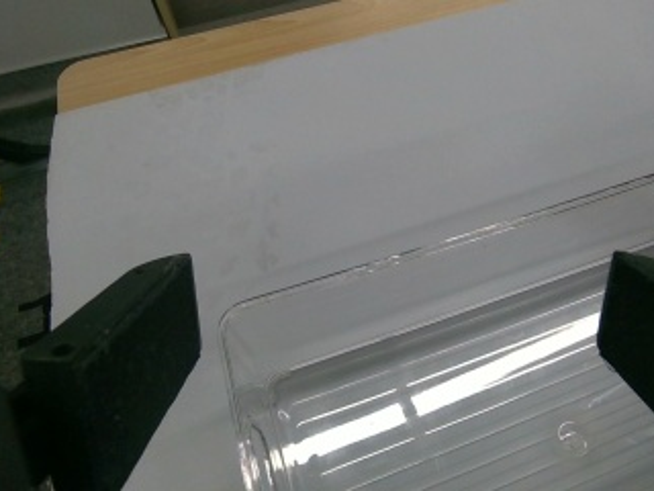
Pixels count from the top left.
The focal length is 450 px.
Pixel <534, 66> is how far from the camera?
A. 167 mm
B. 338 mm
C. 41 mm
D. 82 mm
B
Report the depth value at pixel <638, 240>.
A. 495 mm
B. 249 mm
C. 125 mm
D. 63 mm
B
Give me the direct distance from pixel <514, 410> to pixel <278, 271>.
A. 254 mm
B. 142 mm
B
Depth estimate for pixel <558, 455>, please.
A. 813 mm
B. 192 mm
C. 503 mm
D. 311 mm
B
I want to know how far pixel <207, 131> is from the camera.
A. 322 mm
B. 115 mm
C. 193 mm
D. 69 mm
A
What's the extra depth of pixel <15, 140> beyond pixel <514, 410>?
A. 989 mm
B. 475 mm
A
